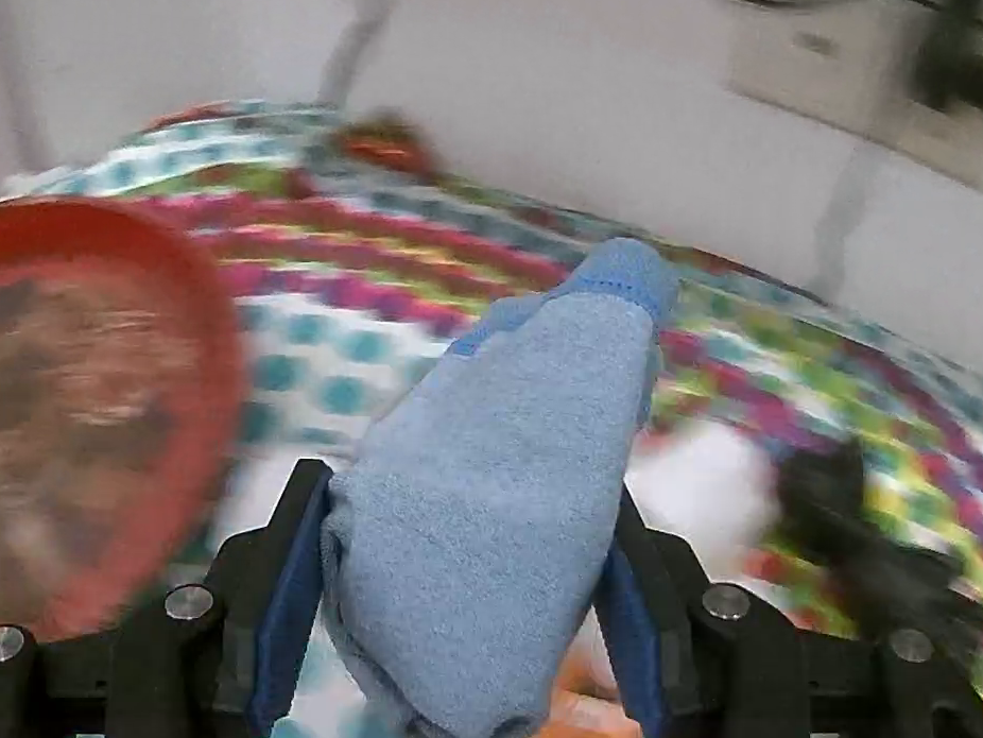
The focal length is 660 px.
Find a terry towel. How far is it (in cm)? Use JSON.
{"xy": [434, 646], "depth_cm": 9.0}
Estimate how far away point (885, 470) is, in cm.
27.3
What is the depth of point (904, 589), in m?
0.190
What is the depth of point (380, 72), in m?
0.459
